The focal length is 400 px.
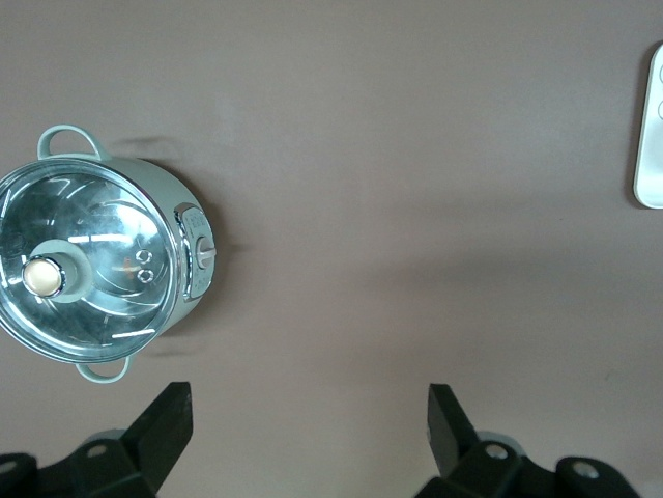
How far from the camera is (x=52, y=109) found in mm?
556

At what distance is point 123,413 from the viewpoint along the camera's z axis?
2.103 ft

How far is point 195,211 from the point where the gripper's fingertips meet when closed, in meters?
0.395

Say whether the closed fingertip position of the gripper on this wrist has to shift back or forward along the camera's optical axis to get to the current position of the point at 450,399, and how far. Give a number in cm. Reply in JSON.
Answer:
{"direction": "back", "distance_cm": 2.9}

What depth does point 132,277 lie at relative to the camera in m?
0.516

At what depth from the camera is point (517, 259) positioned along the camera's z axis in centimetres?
57.9

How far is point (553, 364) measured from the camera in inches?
23.91

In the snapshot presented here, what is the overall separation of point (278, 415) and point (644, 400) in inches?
22.43

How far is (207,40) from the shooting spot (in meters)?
0.534

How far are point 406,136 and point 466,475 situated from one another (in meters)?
0.509

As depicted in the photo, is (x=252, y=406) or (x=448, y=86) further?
(x=252, y=406)

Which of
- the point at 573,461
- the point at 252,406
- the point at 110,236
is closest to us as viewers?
the point at 573,461

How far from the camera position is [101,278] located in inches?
20.35

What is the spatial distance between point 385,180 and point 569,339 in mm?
367

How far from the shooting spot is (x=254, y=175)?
566mm

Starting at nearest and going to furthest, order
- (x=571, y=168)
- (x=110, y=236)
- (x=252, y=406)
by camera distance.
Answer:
(x=110, y=236), (x=571, y=168), (x=252, y=406)

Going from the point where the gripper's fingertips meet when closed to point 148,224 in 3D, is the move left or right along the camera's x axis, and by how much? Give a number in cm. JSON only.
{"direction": "left", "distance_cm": 22.3}

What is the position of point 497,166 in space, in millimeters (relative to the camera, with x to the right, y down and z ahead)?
(226, -121, 556)

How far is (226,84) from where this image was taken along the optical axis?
544mm

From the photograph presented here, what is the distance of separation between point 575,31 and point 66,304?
74.7cm

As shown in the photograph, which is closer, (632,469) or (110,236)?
(110,236)

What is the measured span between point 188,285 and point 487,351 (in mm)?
440

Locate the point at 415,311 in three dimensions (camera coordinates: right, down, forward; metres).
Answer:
(0.121, 0.086, 0.597)

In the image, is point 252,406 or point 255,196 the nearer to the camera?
point 255,196

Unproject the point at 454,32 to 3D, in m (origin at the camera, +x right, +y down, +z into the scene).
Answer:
(0.157, -0.291, 0.525)

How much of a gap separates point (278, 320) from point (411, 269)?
21.3 centimetres

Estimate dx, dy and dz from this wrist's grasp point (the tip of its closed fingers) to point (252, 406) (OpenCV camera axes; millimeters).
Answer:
(-120, 179, 469)
